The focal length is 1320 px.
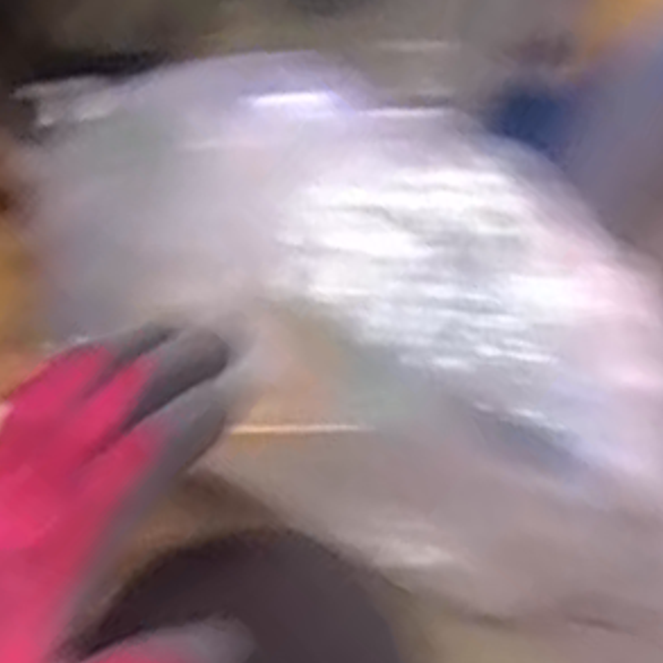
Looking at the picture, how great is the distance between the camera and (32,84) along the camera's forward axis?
1.18 metres

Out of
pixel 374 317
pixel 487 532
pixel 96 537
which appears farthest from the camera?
pixel 487 532

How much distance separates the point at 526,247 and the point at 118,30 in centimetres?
60.8

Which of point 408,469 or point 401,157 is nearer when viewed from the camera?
point 401,157

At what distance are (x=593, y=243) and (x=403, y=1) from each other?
0.61 meters

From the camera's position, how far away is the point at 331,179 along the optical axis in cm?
68.1

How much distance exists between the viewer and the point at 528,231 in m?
0.70

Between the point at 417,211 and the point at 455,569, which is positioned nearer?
the point at 417,211

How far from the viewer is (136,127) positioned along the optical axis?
88.1 centimetres

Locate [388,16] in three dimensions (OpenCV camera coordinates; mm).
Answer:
(53, -297, 1260)

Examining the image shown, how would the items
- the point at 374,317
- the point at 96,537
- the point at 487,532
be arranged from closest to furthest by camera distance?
the point at 96,537 → the point at 374,317 → the point at 487,532

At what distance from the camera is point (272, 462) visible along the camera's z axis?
945 mm

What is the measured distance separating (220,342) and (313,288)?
27.0 centimetres

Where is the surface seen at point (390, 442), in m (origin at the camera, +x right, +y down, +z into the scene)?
(0.041, 0.077, 0.914)

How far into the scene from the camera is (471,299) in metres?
0.69

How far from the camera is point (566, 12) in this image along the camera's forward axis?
119.5 centimetres

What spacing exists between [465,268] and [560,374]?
75 mm

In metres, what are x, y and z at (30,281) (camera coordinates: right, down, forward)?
(-0.174, -0.029, 0.764)

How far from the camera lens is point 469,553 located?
950 mm

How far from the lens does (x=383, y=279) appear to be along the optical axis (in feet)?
2.23

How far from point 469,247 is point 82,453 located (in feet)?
1.12

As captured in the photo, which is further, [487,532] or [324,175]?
[487,532]

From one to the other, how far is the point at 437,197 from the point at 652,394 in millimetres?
194
